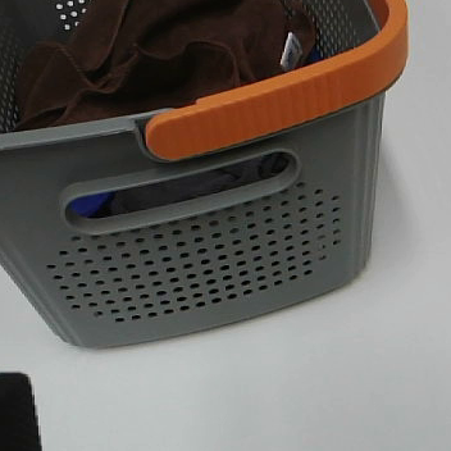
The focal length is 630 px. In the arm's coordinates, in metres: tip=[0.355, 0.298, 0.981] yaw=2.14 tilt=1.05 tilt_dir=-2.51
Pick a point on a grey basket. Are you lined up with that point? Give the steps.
Grey basket: pixel (263, 246)
Spot straight below the gripper: below the image
Gap right in the image: about -0.025 m
Gap up in the image: about 0.182 m
Image right, in the arm's axes = (cos(yaw), sin(yaw)) = (cos(2.14), sin(2.14)) = (-0.539, 0.842)
Image up, in the arm's axes = (-sin(yaw), cos(yaw)) = (-0.842, -0.539)
Move = gap right * image right + gap up * image up = -0.025 * (-0.539, 0.842) + 0.182 * (-0.842, -0.539) = (-0.140, -0.119) m
Goal = tip + move = (0.355, 0.298) + (-0.140, -0.119) = (0.215, 0.179) m
Length of the move = sqrt((-0.140)^2 + (-0.119)^2) = 0.184 m
Lined up (within 0.02 m)? 0.184 >= 0.02, so no
